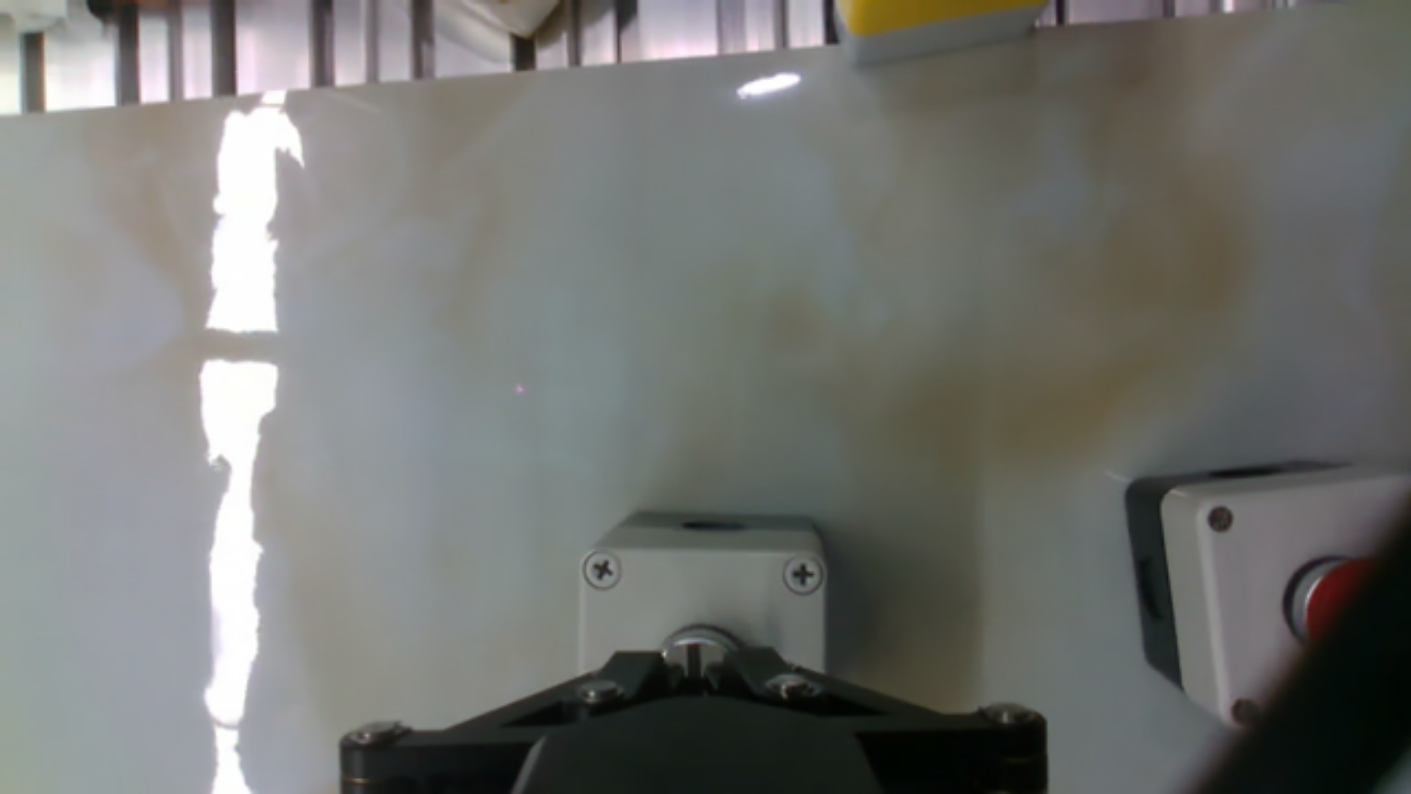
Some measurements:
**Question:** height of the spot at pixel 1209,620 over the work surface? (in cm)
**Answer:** Roughly 6.7 centimeters

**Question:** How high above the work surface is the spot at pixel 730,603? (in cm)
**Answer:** Roughly 8.3 centimeters

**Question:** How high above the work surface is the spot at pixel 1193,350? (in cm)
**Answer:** Roughly 0.0 centimeters

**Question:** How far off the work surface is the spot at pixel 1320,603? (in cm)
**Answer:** Roughly 8.2 centimeters

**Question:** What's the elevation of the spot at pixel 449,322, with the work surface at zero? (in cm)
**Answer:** Roughly 0.0 centimeters

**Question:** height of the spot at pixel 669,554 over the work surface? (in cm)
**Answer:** Roughly 8.2 centimeters

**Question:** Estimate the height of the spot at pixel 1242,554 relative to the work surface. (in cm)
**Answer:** Roughly 6.9 centimeters

